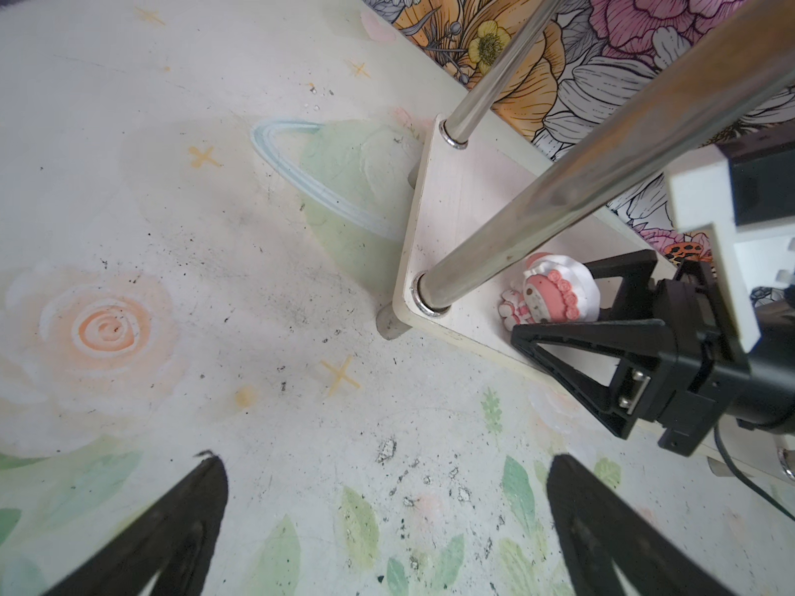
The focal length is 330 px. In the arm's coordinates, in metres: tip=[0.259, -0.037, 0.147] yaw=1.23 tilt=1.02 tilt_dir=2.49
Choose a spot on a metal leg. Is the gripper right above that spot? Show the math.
Metal leg: pixel (778, 38)
Spot straight below the gripper: (285, 477)
Gap right in the image ≈ 0.059 m
Gap up in the image ≈ 0.090 m
Image right, in the arm's axes = (cos(yaw), sin(yaw)) = (cos(1.23), sin(1.23)) = (0.334, 0.942)
Image up, in the arm's axes = (-sin(yaw), cos(yaw)) = (-0.942, 0.334)
Move = gap right · image right + gap up · image up = 0.059 · (0.334, 0.942) + 0.090 · (-0.942, 0.334) = (-0.065, 0.086) m
New position = tip + move = (0.259, -0.037) + (-0.065, 0.086) = (0.194, 0.049) m
Length of the move = √((-0.065)² + 0.086²) = 0.108 m
Lined up (within 0.02 m)? 0.108 ≥ 0.02, so no
